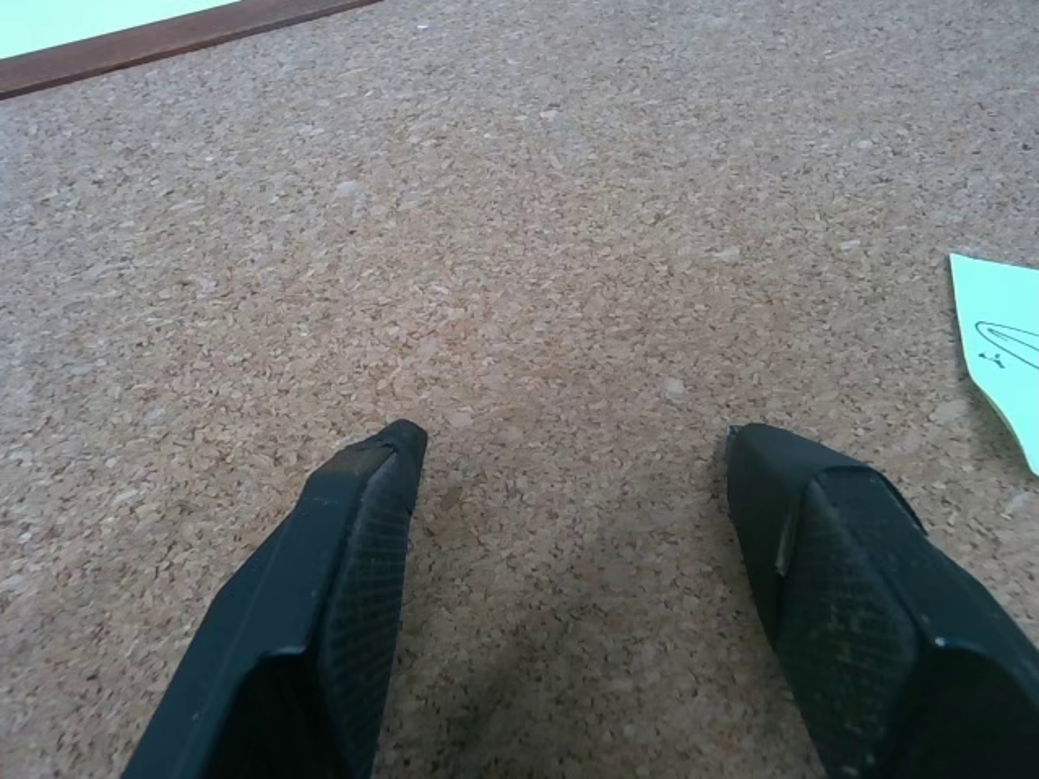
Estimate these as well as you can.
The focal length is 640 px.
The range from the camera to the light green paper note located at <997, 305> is 12 cm.
